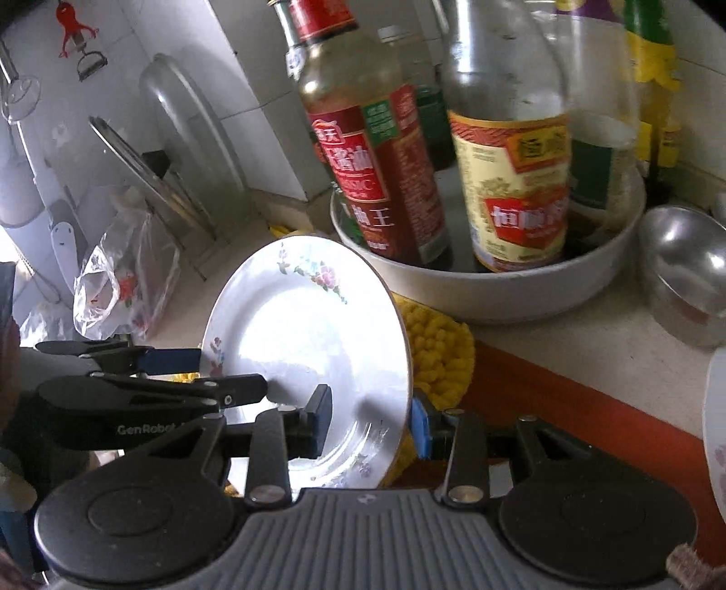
Operator: In terms of depth, which comes first from the camera: point x=376, y=473 or point x=596, y=352?
Robot: point x=376, y=473
Operator: Camera-to-white round tray near x=490, y=282 range, in millimetres?
Robot: 194
Operator: What depth does the camera see point x=392, y=65 at, in millimetres?
Robot: 146
Operator: Depth to point x=383, y=58, please. Use millimetres.
Robot: 143
Operator: How far is point x=181, y=94 from where the picture was taken, in millimetres?
Robot: 265
